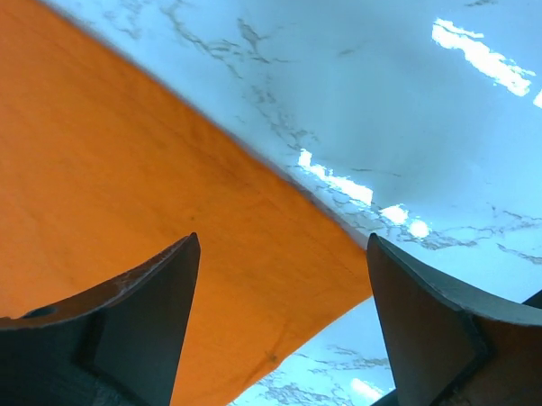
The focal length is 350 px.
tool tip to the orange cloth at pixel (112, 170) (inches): 4
